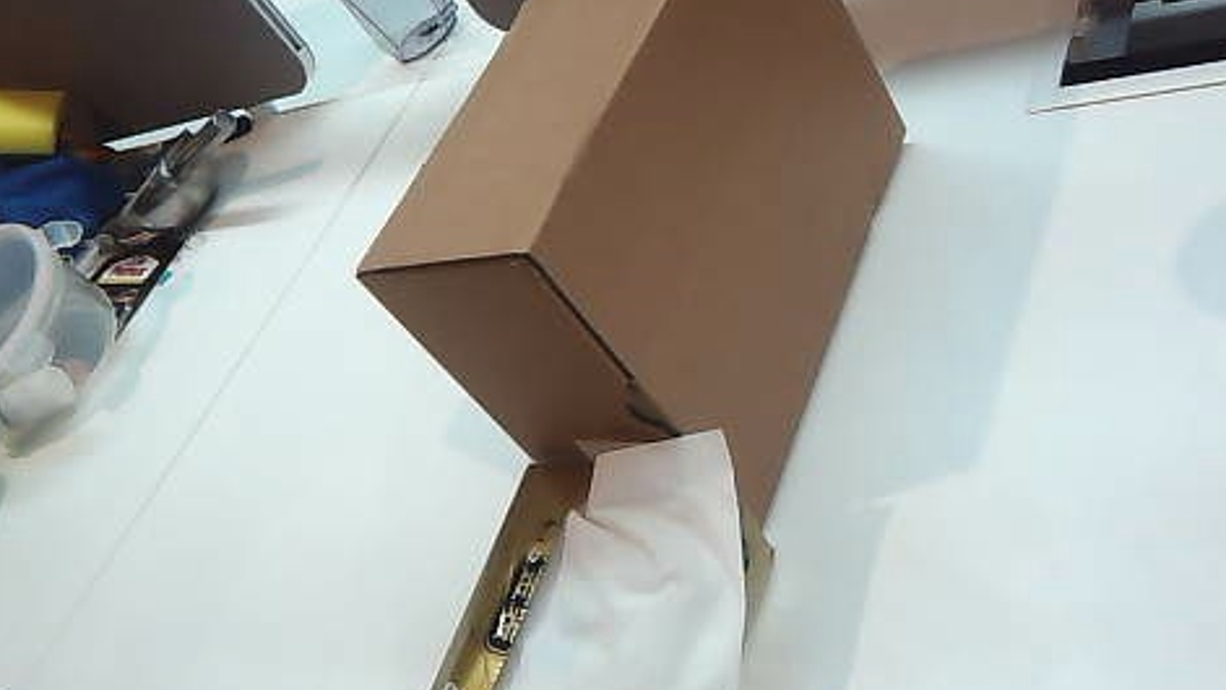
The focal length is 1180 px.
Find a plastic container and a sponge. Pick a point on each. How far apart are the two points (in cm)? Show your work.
Plastic container: at (1, 331), depth ~ 95.6 cm
Sponge: at (19, 123), depth ~ 110.3 cm
Offset across the image ~ 20.2 cm
Depth offset = 110.3 - 95.6 = 14.7 cm
Total distance = sqrt(offset across the image**2 + depth offset**2) = sqrt(20.2**2 + 14.7**2) = 25.0 cm
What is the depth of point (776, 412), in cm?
49.2
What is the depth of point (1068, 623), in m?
0.40
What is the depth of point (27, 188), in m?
1.09
